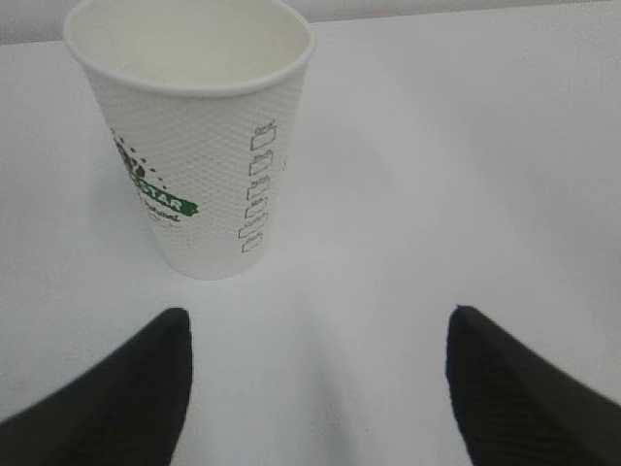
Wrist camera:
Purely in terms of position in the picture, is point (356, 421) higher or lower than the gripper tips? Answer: Lower
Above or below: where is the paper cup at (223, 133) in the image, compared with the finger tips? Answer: Above
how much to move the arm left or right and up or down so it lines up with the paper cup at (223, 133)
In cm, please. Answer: Left by 3.3 cm, up by 4.0 cm
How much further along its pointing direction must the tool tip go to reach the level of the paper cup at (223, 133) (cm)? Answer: Around 6.4 cm
